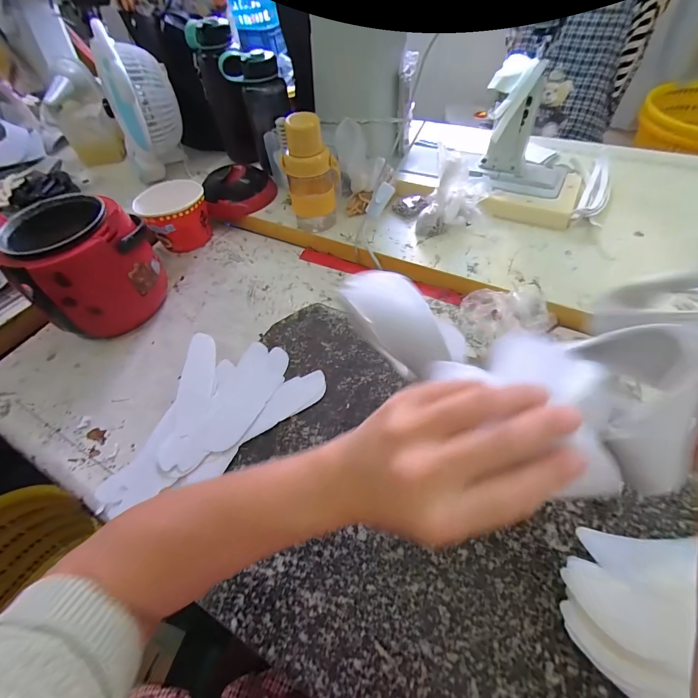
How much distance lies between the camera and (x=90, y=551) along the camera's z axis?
223mm

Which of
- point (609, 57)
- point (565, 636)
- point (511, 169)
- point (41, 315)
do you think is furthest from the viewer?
point (609, 57)

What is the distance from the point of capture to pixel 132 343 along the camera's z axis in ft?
1.924

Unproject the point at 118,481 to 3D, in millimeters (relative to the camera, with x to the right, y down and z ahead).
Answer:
(-266, 152, 411)

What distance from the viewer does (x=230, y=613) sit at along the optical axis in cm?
33.5

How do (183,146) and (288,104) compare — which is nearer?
(288,104)

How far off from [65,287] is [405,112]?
72.2cm

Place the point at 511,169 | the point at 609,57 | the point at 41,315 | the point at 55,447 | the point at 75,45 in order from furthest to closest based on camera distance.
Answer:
the point at 75,45
the point at 609,57
the point at 511,169
the point at 41,315
the point at 55,447

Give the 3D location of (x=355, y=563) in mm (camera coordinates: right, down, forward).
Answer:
(6, 210, 350)

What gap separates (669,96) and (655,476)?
2.035 m

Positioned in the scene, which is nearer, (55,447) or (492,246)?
(55,447)

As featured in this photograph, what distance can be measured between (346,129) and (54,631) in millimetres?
719

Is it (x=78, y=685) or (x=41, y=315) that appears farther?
(x=41, y=315)

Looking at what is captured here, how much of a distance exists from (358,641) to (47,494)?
3.551 ft

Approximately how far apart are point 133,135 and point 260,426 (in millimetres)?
783

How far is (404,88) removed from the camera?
0.749 metres

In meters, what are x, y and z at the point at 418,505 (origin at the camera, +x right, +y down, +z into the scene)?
(0.029, 0.064, 0.146)

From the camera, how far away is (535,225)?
640 mm

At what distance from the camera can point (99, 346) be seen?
60.0 centimetres

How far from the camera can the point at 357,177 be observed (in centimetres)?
67.6

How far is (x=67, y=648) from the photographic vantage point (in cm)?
17.8

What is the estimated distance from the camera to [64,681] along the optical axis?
6.62 inches

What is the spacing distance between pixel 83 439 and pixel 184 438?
0.551 feet
